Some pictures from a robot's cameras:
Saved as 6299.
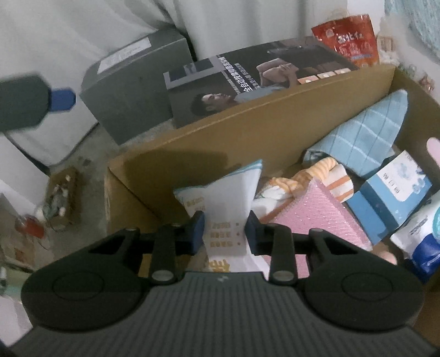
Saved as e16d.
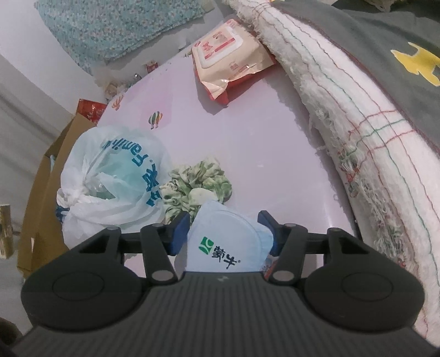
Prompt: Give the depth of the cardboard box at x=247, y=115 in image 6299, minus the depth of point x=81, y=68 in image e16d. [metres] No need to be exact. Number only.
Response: -1.27

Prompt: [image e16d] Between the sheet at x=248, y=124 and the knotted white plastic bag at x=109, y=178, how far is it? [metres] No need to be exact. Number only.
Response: 0.18

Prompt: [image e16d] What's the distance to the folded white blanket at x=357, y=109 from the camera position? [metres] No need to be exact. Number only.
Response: 0.13

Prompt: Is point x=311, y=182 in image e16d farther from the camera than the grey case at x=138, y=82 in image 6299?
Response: No

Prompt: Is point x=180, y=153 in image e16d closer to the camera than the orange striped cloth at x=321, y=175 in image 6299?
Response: No

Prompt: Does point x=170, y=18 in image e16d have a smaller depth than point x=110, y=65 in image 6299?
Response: No

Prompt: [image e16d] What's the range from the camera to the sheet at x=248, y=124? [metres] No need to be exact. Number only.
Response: 0.25

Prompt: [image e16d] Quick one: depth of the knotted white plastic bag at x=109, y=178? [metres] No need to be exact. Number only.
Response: 0.23

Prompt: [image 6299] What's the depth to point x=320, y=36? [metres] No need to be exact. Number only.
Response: 0.93

